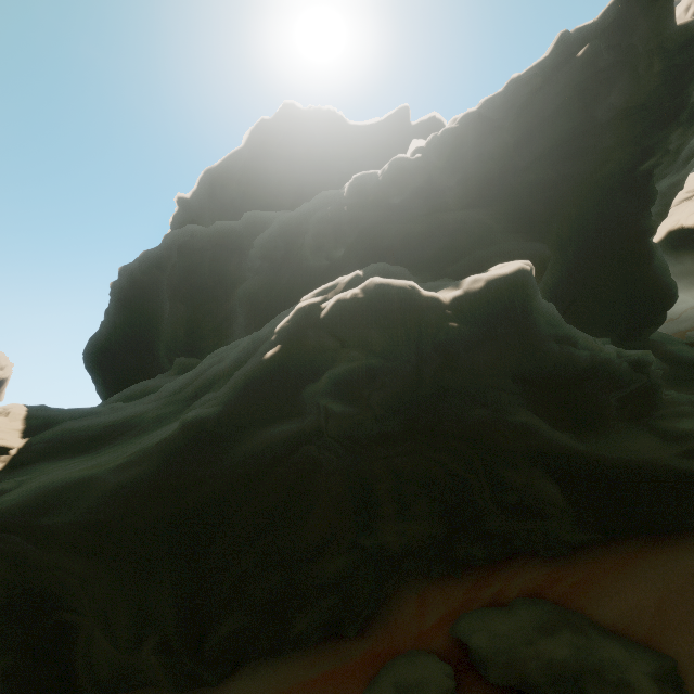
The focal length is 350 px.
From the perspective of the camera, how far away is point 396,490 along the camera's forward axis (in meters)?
9.23

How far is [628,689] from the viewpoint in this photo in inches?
251

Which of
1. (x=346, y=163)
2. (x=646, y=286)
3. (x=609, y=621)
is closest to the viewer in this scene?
(x=609, y=621)

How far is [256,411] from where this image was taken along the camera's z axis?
10328 mm

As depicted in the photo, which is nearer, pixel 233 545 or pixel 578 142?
pixel 233 545

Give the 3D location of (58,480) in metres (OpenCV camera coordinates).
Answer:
(-7.49, 3.47, 8.99)

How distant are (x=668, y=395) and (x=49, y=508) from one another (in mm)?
17072

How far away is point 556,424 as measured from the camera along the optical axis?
901 centimetres

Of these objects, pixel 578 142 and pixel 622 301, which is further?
pixel 578 142

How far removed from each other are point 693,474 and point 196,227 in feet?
108

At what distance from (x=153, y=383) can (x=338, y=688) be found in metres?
18.1

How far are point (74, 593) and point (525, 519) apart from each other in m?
12.2

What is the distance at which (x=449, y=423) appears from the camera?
8055 millimetres

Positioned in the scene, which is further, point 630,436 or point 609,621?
point 630,436

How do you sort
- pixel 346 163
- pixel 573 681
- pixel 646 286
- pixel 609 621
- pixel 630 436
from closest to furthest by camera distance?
pixel 573 681 → pixel 609 621 → pixel 630 436 → pixel 646 286 → pixel 346 163

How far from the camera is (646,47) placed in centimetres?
1576

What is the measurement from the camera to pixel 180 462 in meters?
8.69

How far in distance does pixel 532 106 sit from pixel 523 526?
18.7m

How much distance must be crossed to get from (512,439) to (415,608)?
5.08 meters

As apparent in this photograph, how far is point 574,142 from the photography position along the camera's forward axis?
1616 centimetres

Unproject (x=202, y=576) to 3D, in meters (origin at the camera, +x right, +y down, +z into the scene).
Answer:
(-3.37, 5.34, 8.09)

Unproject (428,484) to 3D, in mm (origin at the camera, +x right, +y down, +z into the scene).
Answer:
(2256, 3780, 9562)

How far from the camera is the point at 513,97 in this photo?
18.0 metres
